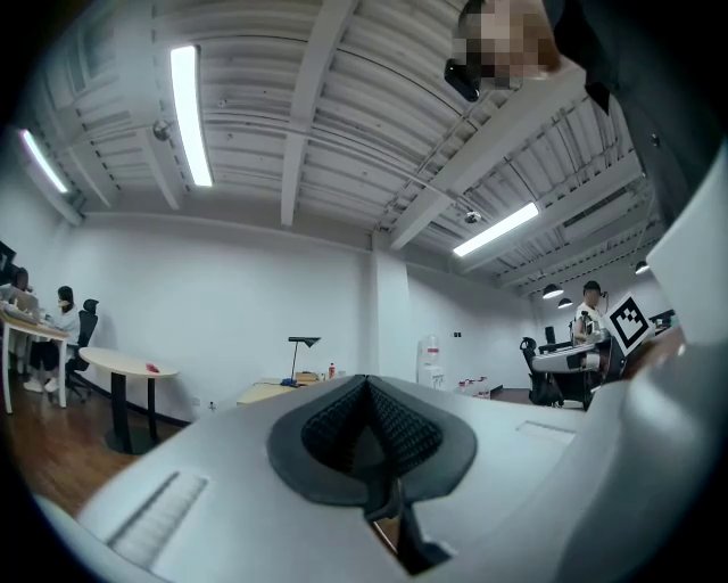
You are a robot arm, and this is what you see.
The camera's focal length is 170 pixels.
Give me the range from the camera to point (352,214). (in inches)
96.1 in
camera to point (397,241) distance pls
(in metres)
2.503 m
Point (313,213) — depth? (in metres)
2.399 m
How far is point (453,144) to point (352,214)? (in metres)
1.617 m
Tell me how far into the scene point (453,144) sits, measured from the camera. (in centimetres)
136.1 cm
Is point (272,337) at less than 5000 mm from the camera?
Yes
